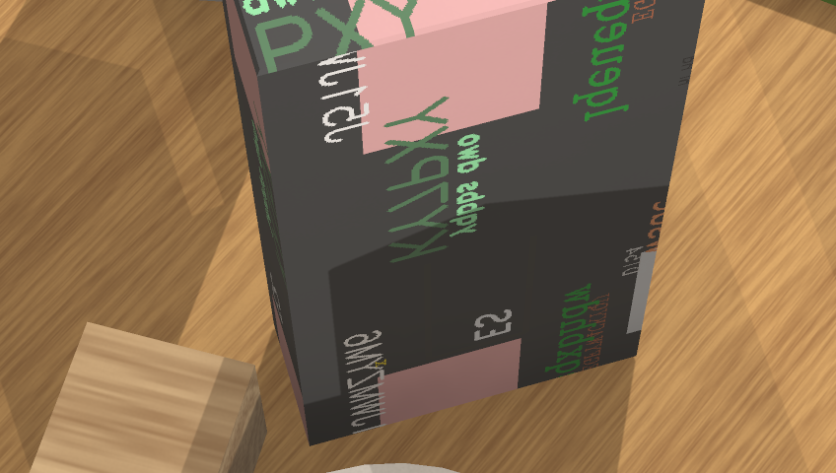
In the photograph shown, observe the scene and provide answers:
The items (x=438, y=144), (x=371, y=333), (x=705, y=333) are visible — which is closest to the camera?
(x=438, y=144)

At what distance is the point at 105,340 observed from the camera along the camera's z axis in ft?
1.74

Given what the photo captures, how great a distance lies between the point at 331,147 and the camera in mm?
432

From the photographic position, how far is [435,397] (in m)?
0.56

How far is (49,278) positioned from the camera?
23.04 inches

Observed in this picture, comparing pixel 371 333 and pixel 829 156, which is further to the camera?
pixel 829 156

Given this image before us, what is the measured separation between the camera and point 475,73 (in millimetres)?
423

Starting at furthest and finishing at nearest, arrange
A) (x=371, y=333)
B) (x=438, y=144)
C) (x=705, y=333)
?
1. (x=705, y=333)
2. (x=371, y=333)
3. (x=438, y=144)

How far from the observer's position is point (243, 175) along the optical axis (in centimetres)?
59.9

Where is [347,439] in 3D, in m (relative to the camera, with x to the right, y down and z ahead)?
(-0.018, 0.052, 0.564)

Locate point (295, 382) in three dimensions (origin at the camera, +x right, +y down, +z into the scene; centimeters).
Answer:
(-3.0, 3.6, 54.9)

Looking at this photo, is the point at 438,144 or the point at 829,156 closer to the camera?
the point at 438,144

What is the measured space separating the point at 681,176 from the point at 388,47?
0.680 feet

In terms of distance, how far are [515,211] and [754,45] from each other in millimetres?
162

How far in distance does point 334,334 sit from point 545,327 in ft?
0.20

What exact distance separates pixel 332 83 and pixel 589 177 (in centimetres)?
8.5

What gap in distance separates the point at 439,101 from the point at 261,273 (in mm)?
167

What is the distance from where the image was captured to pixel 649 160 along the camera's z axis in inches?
18.75

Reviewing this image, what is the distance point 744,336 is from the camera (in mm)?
576

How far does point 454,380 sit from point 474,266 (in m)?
0.06

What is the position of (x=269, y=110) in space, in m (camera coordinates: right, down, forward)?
(-0.028, -0.023, 0.413)

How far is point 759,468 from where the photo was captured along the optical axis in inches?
22.01

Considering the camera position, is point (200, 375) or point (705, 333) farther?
point (705, 333)
